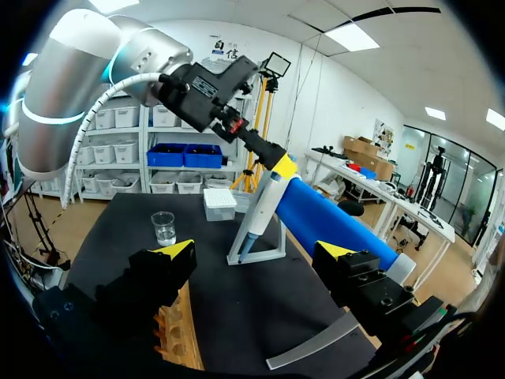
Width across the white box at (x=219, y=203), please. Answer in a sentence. A grasp on the white box at (x=219, y=203) requires a jaw opening of about 10.7cm.
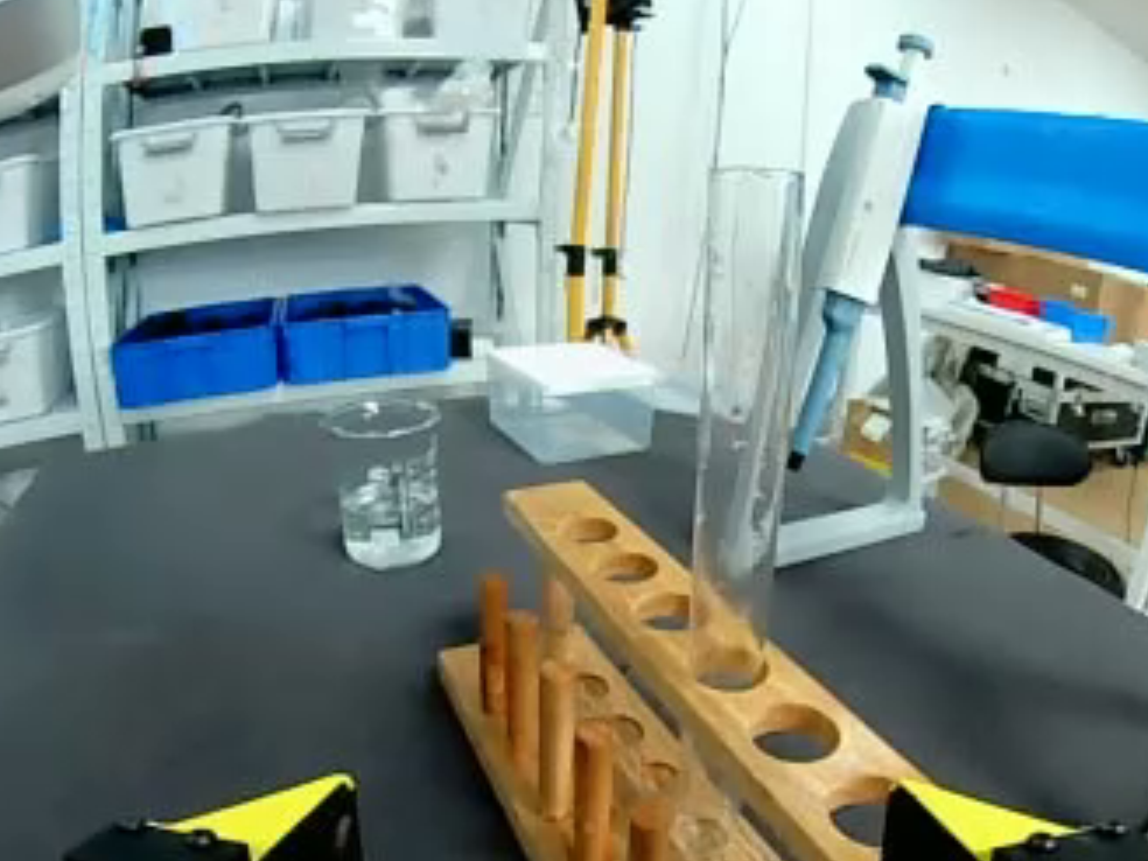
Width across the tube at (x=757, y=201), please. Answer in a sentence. A grasp on the tube at (x=757, y=201) requires a jaw opening of about 2.0cm.
